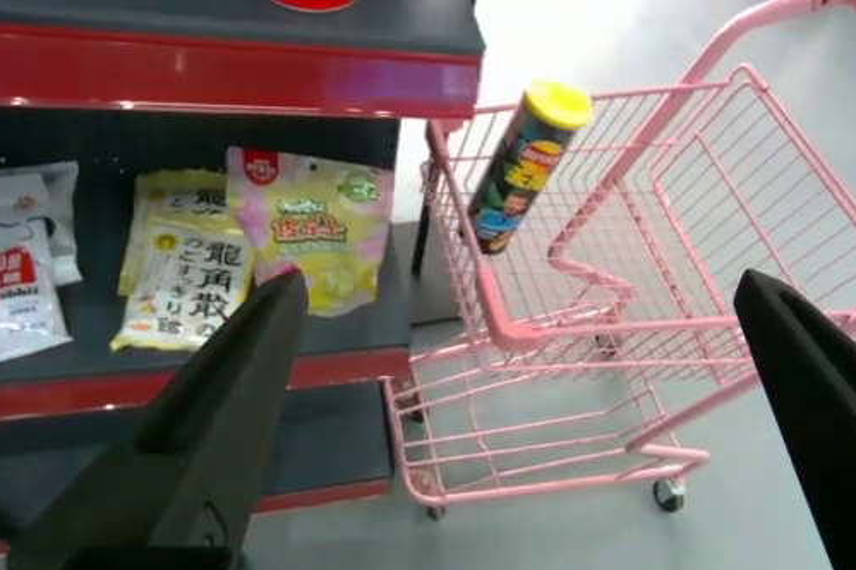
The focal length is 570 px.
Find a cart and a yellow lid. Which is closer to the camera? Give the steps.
Cart: pixel (700, 224), depth ~ 172.9 cm
Yellow lid: pixel (560, 105), depth ~ 53.2 cm
Comparison: 53.2 < 172.9
Closer to the camera: yellow lid
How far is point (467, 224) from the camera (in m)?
0.55
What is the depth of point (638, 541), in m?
1.16
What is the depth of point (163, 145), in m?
0.72
